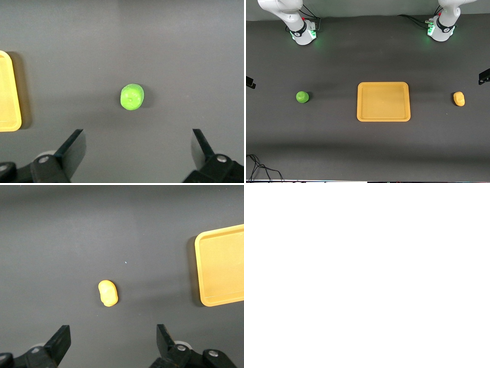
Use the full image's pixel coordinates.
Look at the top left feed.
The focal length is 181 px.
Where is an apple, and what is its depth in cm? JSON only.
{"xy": [131, 97], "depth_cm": 51.6}
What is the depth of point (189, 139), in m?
0.593
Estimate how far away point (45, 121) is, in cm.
60.9
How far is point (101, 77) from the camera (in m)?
0.574
